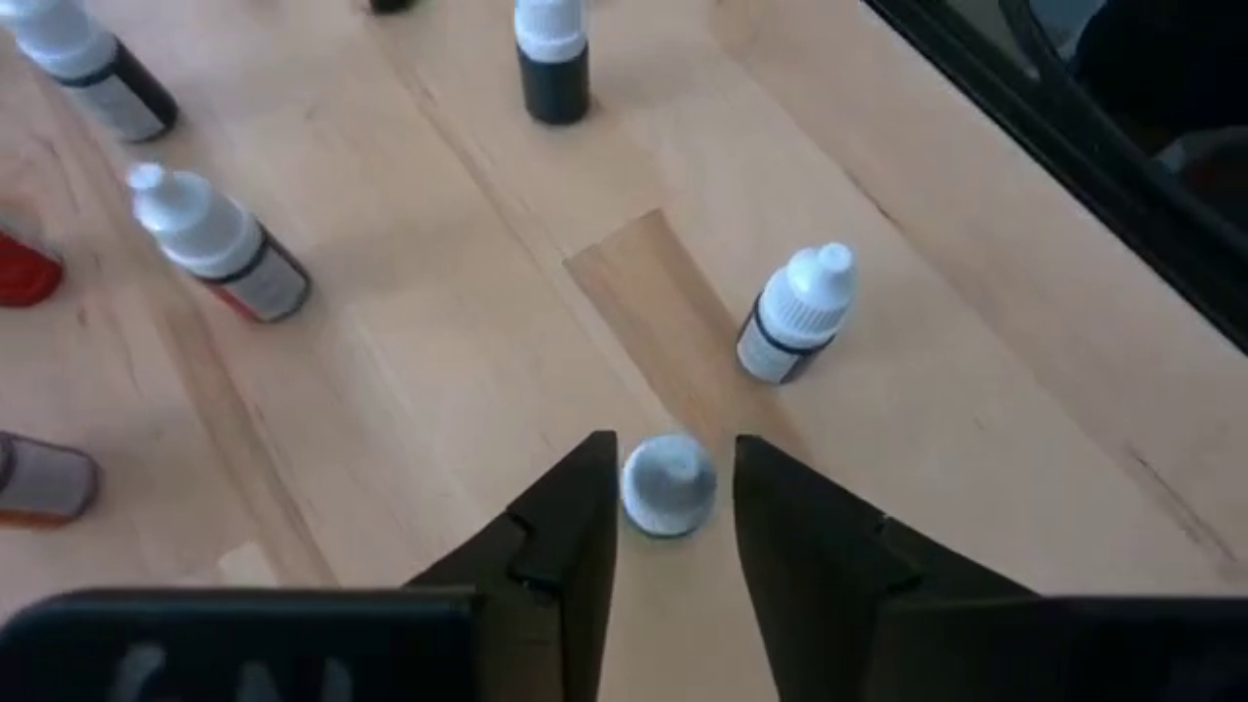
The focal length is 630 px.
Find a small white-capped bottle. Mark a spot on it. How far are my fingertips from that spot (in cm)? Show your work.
Where the fingertips would meet: at (687, 467), depth ~ 11.0 cm
Small white-capped bottle: at (665, 484), depth ~ 10.8 cm
Forward = object depth - fingertip depth = 10.8 - 11.0 = -0.2 cm
Right of the fingertips ~ -0.4 cm
Down from the fingertips ~ 0.3 cm
Distance = sqrt(forward**2 + right**2 + down**2) = sqrt((-0.2)**2 + (-0.4)**2 + 0.3**2) = 0.5 cm
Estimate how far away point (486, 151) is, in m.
0.176
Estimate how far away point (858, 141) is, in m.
0.180
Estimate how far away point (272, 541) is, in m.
0.140
